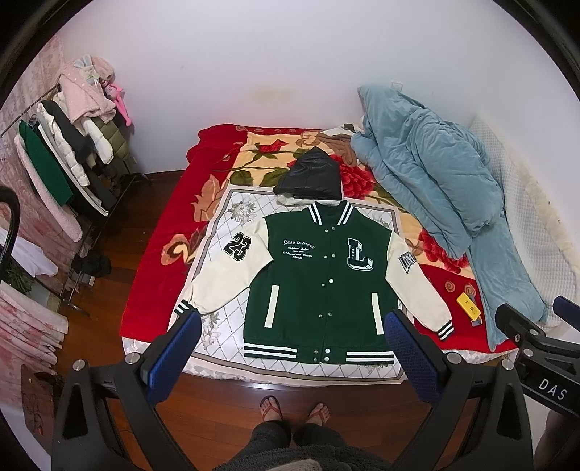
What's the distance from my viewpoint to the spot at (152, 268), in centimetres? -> 80.3
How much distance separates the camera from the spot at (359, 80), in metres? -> 1.088
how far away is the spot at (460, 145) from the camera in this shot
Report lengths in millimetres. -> 786
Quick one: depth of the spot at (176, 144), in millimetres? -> 1528
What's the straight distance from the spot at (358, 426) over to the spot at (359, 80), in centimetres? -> 208.3
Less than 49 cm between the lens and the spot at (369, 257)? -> No.
